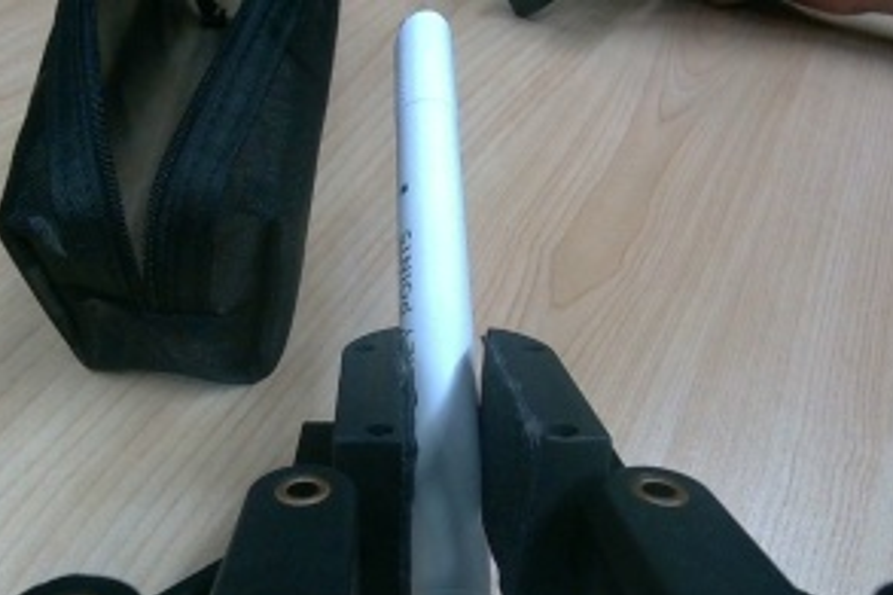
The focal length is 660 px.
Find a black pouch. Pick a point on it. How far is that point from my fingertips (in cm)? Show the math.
Where the fingertips would meet: pixel (437, 410), depth ≈ 11.4 cm
Black pouch: pixel (153, 215), depth ≈ 14.0 cm
Forward = object depth - fingertip depth = 14.0 - 11.4 = 2.6 cm
Right of the fingertips ≈ -5.8 cm
Down from the fingertips ≈ -4.0 cm
Distance = √(forward² + right² + down²) = √(2.6² + (-5.8)² + (-4.0)²) = 7.5 cm
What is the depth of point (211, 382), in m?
0.186
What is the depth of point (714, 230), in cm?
24.5
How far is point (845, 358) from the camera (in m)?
0.215
